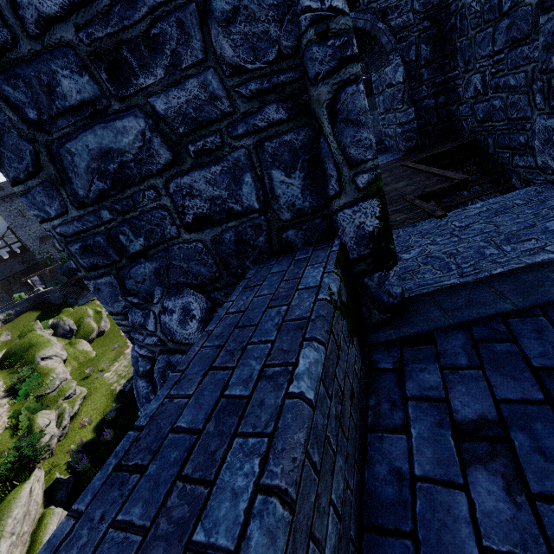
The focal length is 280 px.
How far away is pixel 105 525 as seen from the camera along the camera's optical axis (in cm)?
107

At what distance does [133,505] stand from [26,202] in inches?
126

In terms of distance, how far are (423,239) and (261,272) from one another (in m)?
2.77

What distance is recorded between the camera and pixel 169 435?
52.8 inches

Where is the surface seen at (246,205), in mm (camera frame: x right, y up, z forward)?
(-300, 697, 2703)

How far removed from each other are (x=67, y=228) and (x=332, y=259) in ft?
8.97

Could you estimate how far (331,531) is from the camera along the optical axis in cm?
123

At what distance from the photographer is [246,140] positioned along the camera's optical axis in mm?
2443

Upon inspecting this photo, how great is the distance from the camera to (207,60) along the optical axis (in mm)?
2193

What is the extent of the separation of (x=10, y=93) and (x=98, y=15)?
1.04 metres

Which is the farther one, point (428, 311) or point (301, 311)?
point (428, 311)

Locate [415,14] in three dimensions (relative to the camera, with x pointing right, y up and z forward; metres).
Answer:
(3.97, 7.56, 7.97)

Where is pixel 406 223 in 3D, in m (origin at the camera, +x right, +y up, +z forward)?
(2.22, 0.91, 4.75)

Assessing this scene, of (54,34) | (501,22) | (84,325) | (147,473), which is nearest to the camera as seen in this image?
(147,473)

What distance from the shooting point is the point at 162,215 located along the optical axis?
2.78 metres

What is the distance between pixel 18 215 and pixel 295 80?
234ft

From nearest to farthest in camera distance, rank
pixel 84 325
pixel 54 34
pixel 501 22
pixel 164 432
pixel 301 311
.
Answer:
pixel 164 432 → pixel 301 311 → pixel 54 34 → pixel 501 22 → pixel 84 325

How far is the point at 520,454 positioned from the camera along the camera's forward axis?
1617mm

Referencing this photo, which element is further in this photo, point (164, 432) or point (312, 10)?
point (312, 10)

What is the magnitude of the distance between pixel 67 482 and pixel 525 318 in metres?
19.4

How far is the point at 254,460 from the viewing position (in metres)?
1.08

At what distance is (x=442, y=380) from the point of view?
220cm

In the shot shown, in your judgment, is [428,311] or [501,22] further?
[501,22]
